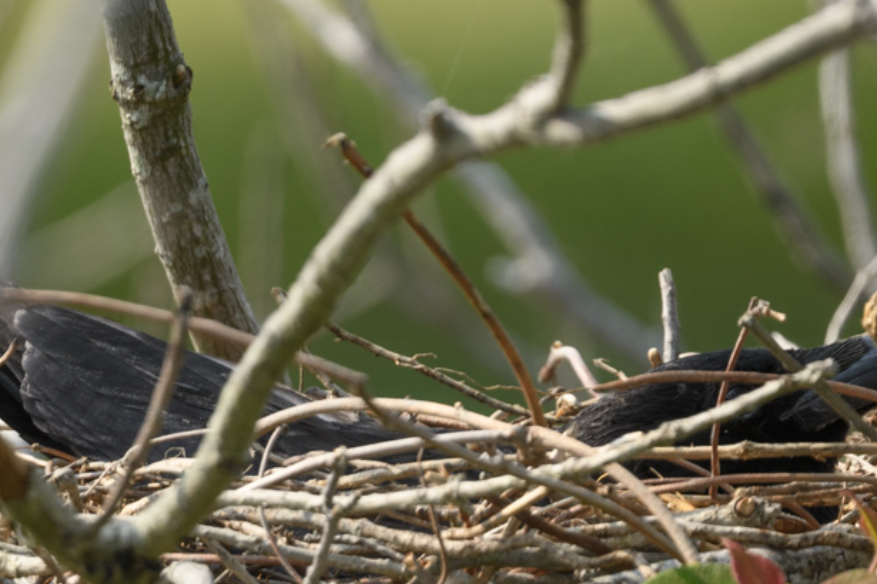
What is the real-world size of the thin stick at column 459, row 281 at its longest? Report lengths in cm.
13.2
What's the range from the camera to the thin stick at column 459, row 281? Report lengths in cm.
70.8
